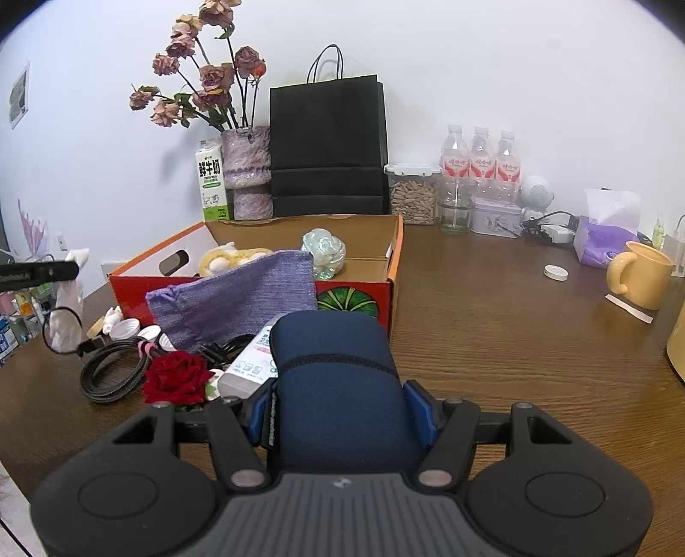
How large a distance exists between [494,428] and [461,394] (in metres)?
0.158

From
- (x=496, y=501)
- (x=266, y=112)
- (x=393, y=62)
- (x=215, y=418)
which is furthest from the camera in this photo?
(x=266, y=112)

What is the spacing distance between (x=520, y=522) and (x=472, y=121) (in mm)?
774

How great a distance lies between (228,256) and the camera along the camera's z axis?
1.209 ft

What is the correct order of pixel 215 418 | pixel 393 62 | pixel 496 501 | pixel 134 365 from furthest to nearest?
pixel 393 62
pixel 134 365
pixel 215 418
pixel 496 501

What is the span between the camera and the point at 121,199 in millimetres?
942

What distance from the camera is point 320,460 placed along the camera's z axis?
9.0 cm

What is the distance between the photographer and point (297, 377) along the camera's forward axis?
0.117m

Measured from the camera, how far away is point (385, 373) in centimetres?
12.1

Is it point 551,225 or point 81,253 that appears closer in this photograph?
point 81,253

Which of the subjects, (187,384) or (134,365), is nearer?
(187,384)

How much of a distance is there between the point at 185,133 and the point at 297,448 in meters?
1.003

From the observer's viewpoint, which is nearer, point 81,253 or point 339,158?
point 81,253

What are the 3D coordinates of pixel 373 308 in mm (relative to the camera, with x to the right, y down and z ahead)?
(25, -1, 257)

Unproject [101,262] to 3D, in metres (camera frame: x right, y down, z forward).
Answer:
(-1.104, -0.214, 1.135)

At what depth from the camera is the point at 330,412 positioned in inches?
4.05

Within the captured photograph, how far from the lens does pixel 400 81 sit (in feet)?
1.934

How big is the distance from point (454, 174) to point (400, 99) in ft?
0.734

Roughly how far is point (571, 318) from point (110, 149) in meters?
1.412

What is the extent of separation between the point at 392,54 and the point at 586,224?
1.839 ft

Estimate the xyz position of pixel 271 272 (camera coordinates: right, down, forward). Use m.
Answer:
(-0.057, -0.029, 0.246)

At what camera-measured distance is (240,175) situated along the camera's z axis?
26.59 inches

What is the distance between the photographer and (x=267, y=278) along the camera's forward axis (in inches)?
9.80
